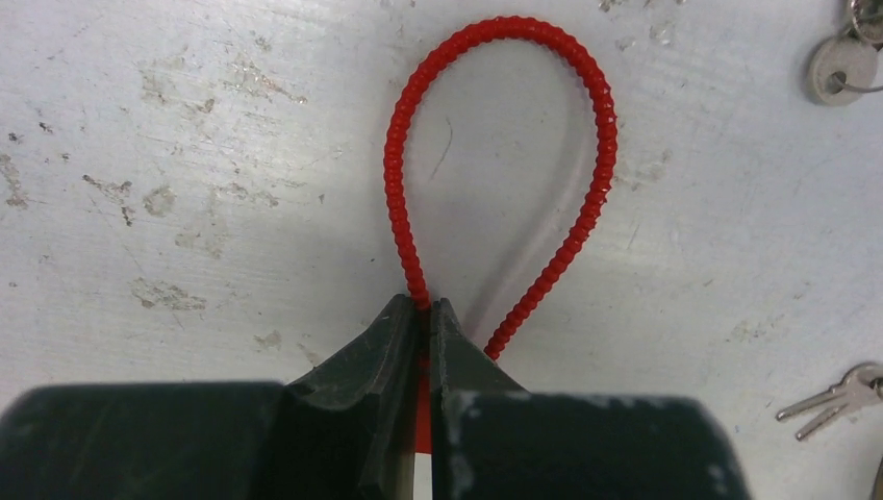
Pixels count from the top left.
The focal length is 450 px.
Question: In this frame, does nudging the gripper right put more distance between it and the small key stub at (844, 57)?
A. No
B. Yes
Answer: A

Question: in the photo, which way should the gripper shift sideways to get out of the way of the thin silver key?
A. right
B. left
Answer: B

Question: does moving the thin silver key to the small key stub mean bringing it closer to the camera or farther from the camera?
A. closer
B. farther
Answer: A

Question: In the picture, does the path from the thin silver key to the small key stub go down or up?
A. up
B. down
Answer: A

